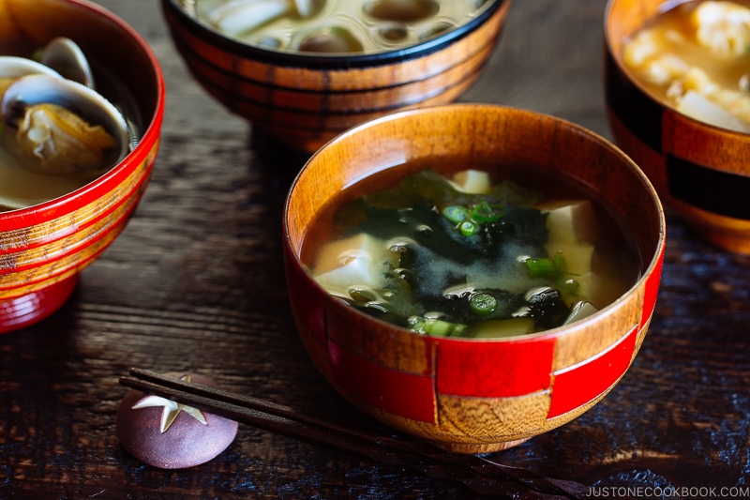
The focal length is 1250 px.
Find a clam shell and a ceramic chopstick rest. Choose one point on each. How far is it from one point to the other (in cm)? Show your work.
Clam shell: pixel (67, 60), depth ≈ 47.0 cm
Ceramic chopstick rest: pixel (172, 429), depth ≈ 39.7 cm
Difference across the image ≈ 13.8 cm
Depth difference = 47.0 - 39.7 = 7.3 cm
Straight-line distance = √(difference across the image² + depth difference²) = √(13.8² + 7.3²) = 15.6 cm
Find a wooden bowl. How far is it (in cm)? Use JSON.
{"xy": [472, 369], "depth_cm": 34.9}
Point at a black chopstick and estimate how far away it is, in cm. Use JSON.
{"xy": [356, 439], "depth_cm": 38.9}
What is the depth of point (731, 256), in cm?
47.8
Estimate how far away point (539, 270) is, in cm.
40.2
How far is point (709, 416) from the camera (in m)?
0.419
